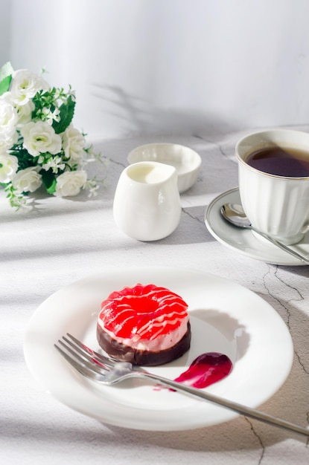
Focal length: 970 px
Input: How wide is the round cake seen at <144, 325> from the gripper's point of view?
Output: 0.072 m
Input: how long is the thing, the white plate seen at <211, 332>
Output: 0.212 m
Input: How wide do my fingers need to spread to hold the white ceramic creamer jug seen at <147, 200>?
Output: 0.063 m
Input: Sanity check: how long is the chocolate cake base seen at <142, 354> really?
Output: 0.066 m
